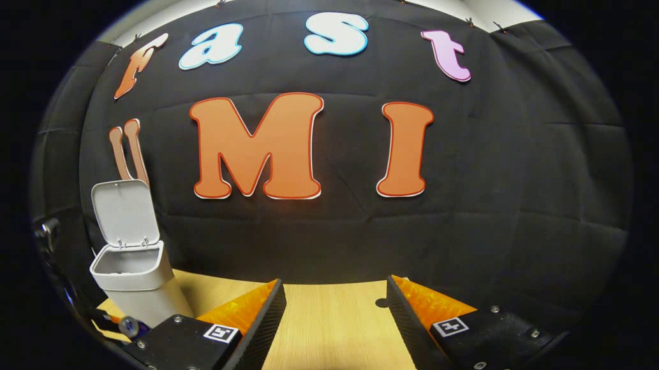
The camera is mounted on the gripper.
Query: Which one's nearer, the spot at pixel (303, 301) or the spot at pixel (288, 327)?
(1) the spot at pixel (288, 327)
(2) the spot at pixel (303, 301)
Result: 1
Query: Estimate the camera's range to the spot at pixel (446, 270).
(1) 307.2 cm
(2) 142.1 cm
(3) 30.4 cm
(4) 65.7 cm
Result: 4
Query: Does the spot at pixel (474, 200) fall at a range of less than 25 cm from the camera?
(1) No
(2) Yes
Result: 1
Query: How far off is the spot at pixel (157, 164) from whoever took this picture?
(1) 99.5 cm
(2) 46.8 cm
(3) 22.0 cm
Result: 2
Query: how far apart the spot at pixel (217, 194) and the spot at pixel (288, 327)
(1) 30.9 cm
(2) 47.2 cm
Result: 2
